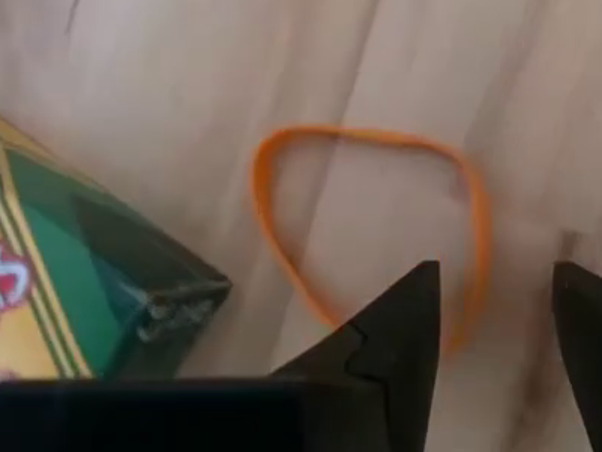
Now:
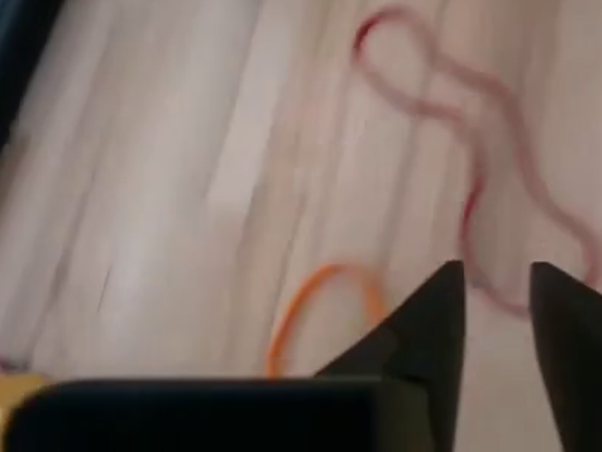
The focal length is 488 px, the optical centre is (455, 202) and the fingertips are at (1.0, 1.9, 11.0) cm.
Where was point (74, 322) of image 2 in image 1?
[29, 41]
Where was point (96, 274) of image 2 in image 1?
out of view
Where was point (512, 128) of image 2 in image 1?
out of view
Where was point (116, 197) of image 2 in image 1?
out of view
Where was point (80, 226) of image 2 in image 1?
out of view
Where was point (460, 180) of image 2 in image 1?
out of view
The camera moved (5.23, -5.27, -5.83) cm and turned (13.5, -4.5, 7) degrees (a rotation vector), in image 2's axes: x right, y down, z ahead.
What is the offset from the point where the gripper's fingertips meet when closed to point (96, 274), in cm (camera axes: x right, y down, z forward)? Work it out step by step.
Match in image 1: out of view, so can't triangulate
Depth ≈ 21.4 cm
Right of the camera ≈ -16.0 cm
Down from the camera ≈ 3.2 cm
From the fingertips = (right, down, depth) - fingertips = (-16.0, 3.2, 21.4) - (1.0, 1.9, 11.0) = (-17.0, 1.3, 10.4) cm
Between the fingers? no
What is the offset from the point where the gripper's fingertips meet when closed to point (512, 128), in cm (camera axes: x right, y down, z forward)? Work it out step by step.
Match in image 1: out of view, so can't triangulate
Depth ≈ 18.4 cm
Right of the camera = (x - centre x) × depth / focal length = (512 - 455) × 18.4 / 488 = 2.1 cm
Down from the camera = (y - centre y) × depth / focal length = (128 - 202) × 18.4 / 488 = -2.8 cm
From the fingertips = (right, down, depth) - fingertips = (2.1, -2.8, 18.4) - (1.0, 1.9, 11.0) = (1.1, -4.7, 7.4) cm
Between the fingers? no
